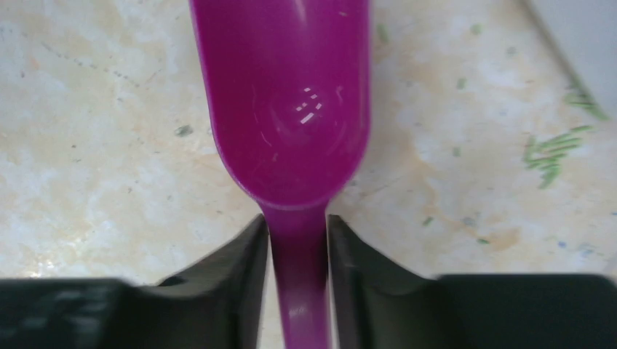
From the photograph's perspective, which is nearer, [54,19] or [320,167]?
[320,167]

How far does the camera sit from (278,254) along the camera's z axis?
126mm

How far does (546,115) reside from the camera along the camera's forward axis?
172mm

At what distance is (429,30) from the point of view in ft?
0.52

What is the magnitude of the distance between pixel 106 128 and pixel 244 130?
4.23 inches

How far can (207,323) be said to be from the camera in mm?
54

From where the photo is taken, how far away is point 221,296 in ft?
0.21

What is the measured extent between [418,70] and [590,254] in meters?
0.16

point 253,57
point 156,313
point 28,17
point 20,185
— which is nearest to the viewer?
point 156,313

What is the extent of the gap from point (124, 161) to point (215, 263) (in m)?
0.12

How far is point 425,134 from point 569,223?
0.11 m

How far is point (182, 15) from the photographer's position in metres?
0.15

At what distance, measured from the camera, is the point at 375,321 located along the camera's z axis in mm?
61

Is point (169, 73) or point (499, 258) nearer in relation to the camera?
point (169, 73)

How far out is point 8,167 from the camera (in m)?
0.17

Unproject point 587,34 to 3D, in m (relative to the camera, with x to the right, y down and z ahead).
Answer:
(0.139, -0.071, 0.156)

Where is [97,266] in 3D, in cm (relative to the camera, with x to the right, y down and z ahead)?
(-12.7, 5.4, 18.6)

